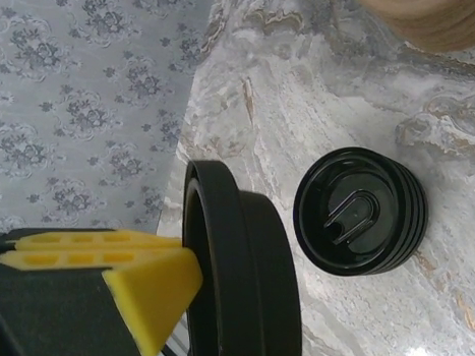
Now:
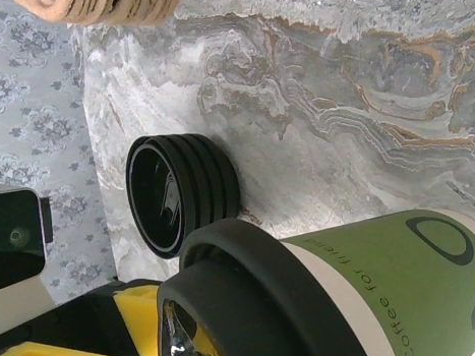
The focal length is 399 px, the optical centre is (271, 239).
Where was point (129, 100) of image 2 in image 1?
[281, 93]
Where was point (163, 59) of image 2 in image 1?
[362, 74]
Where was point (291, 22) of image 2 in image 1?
out of view
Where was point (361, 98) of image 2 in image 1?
out of view
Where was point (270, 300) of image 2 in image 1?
moved
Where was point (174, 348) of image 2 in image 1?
moved
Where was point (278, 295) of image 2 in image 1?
moved
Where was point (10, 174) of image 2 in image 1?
[85, 112]
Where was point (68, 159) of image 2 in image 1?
[144, 118]
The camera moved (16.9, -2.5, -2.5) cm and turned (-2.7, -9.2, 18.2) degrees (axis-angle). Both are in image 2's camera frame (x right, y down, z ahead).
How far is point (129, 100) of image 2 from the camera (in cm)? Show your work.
In image 1: (281, 93)
Lens distortion: small
With the camera's turn undone = (281, 93) rotated by (2.7, 9.2, -18.2) degrees = (295, 64)
Disparity in x = 295 - 129 = 166 px
Pixels from centre = 295 - 271 = 24 px
Depth = (focal length * move right - pixels from centre * move ahead) / disparity = (399 * 16.9 - 24 * (-2.5)) / 166 = (6743.1 - (-60)) / 166 = 6803.1 / 166 = 41.0 cm
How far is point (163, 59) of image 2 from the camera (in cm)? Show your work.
In image 1: (362, 74)
Lens distortion: small
With the camera's turn undone = (362, 74) rotated by (2.7, 9.2, -18.2) degrees = (370, 12)
Disparity in x = 370 - 163 = 207 px
Pixels from centre = 370 - 271 = 99 px
Depth = (focal length * move right - pixels from centre * move ahead) / disparity = (399 * 16.9 - 99 * (-2.5)) / 207 = (6743.1 - (-247.5)) / 207 = 6990.6 / 207 = 33.8 cm
